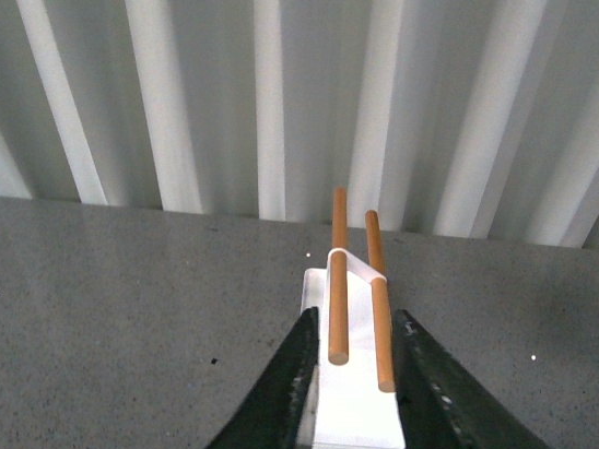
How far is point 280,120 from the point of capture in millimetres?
595

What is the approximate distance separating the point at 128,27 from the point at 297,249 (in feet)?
1.23

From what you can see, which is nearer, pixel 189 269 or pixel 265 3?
pixel 265 3

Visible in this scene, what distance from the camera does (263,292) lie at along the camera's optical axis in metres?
0.56

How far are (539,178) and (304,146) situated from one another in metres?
0.37

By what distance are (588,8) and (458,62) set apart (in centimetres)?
15.7

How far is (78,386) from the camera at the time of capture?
1.445ft

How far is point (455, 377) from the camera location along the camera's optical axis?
0.244 ft

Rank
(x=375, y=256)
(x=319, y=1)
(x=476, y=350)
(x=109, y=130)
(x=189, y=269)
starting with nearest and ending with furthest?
(x=375, y=256) → (x=476, y=350) → (x=319, y=1) → (x=189, y=269) → (x=109, y=130)

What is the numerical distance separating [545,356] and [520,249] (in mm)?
222

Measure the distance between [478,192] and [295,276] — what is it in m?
0.30

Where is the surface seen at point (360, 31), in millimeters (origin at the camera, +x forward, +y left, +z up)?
(552, -77, 244)

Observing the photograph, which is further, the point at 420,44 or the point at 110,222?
the point at 110,222

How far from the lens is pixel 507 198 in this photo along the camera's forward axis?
2.278 feet

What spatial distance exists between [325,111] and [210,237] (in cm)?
25.3

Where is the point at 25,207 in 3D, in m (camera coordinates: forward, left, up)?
(0.731, 0.454, 0.029)

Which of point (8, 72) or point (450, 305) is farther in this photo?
point (8, 72)

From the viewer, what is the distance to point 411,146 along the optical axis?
624 mm

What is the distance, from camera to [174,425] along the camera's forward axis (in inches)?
15.94

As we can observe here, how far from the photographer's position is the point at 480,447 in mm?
60

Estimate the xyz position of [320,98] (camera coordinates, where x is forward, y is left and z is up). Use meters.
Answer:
(0.610, -0.030, 0.175)

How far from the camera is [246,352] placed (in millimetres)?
480

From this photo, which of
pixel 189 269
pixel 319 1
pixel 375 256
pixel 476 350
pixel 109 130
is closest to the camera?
pixel 375 256
